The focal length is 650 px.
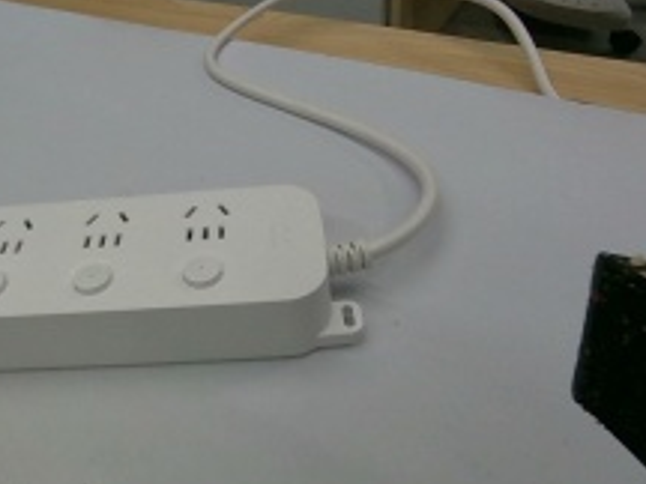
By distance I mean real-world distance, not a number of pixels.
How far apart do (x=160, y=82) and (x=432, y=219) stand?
0.209m

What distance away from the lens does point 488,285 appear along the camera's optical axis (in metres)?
0.278

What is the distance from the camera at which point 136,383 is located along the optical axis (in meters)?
0.238

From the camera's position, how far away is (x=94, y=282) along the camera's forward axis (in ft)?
0.756

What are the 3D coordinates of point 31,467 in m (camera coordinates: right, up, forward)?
(-0.099, -0.078, 0.211)

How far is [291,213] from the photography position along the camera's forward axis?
0.857 ft

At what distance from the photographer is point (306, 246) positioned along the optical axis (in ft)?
0.813

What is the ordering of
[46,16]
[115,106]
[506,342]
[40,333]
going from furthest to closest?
1. [46,16]
2. [115,106]
3. [506,342]
4. [40,333]

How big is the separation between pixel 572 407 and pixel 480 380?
2.9 cm

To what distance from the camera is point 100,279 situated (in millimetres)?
231

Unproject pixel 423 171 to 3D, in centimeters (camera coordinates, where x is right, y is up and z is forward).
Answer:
(4.5, 3.3, 31.7)

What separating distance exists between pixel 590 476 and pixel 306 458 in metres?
0.086

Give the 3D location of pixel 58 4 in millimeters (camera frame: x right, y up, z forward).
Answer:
(-237, 214, 545)

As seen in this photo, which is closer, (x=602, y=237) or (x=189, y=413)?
(x=189, y=413)

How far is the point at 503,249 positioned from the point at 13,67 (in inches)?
14.07

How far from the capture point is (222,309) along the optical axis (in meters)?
0.227

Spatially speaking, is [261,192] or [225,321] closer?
[225,321]

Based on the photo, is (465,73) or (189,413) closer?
(189,413)

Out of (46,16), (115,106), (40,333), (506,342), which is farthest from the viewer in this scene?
(46,16)

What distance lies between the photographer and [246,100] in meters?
0.391

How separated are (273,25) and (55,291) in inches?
12.51

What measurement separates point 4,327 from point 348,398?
127 mm

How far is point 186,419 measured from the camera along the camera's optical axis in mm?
228
